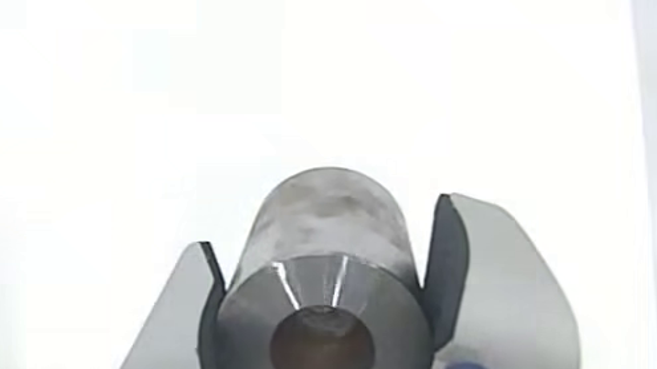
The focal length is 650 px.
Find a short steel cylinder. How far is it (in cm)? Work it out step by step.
Position in the image: (321, 328)
Edge pixels: (217, 327), (417, 284)
Size in pixels = sqrt((417 - 217)^2 + (327 - 284)^2) = 205 px
True size ≈ 3.3 cm
Depth = focal length * true size / size in pixels = 650 * 3.3 / 205 = 10.5 cm
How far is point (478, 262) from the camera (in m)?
0.100
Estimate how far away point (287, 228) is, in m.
0.111
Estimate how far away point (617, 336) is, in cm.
24.8
